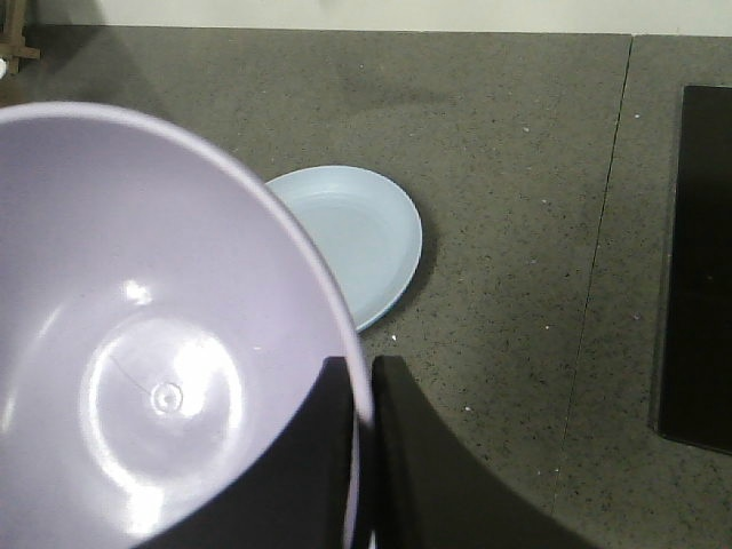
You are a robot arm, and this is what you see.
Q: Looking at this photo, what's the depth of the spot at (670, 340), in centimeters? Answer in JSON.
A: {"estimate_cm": 44.5}
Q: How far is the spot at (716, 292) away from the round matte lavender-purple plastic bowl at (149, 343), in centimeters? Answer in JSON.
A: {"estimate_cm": 45.6}
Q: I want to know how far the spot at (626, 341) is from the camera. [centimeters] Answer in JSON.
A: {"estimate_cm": 45.6}
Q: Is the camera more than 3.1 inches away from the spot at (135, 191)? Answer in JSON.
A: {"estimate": true}
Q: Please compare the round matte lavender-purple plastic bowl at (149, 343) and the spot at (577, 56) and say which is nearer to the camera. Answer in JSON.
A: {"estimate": "round matte lavender-purple plastic bowl at (149, 343)"}
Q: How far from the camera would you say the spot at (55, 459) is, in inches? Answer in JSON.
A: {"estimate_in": 6.3}
